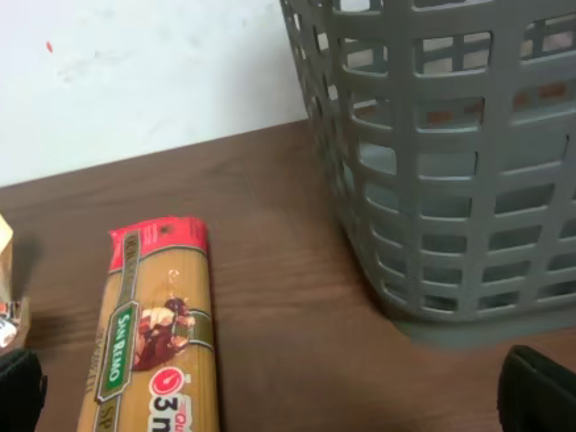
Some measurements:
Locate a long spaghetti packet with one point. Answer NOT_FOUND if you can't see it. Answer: 157,340
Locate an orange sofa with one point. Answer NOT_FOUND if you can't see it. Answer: NOT_FOUND
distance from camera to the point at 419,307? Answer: 26.3 centimeters.
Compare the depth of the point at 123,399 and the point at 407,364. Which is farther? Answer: The point at 407,364.
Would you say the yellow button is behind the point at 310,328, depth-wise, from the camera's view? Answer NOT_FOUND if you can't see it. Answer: NOT_FOUND
